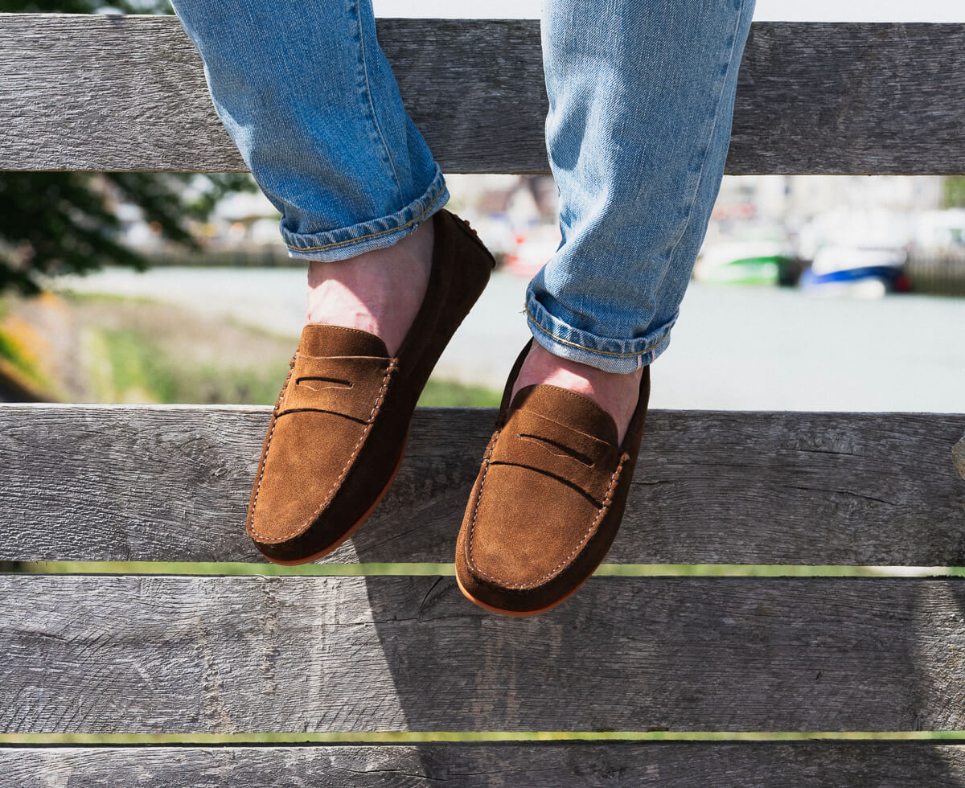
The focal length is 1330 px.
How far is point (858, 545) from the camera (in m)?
0.99
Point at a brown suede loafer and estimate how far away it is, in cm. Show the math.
Position in the image: (355, 412)
Opposite edges: (265, 555), (471, 231)
Apparent size = √((471 − 265)² + (555 − 231)²) = 384 px
Actual size ≈ 25.0 cm
Depth = focal length × actual size / apparent size = 1330 × 25.0 / 384 = 86.6 cm
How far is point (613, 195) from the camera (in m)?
0.81
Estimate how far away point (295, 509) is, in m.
0.83
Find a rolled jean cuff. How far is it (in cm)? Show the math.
Position in the image: (367, 230)
Opposite edges: (290, 256), (447, 199)
Apparent size = √((447 − 290)² + (256 − 199)²) = 167 px
Actual size ≈ 11.0 cm
Depth = focal length × actual size / apparent size = 1330 × 11.0 / 167 = 87.6 cm
